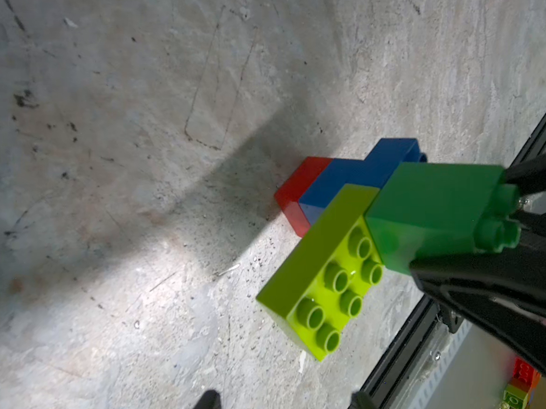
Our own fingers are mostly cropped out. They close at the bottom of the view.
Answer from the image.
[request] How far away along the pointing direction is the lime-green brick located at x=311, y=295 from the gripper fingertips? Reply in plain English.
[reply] Ignoring sideways offset, the lime-green brick located at x=311, y=295 is ahead of the fingertips along the tool axis by 0.032 meters.
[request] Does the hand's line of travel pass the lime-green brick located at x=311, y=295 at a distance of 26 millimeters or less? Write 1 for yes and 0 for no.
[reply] 1
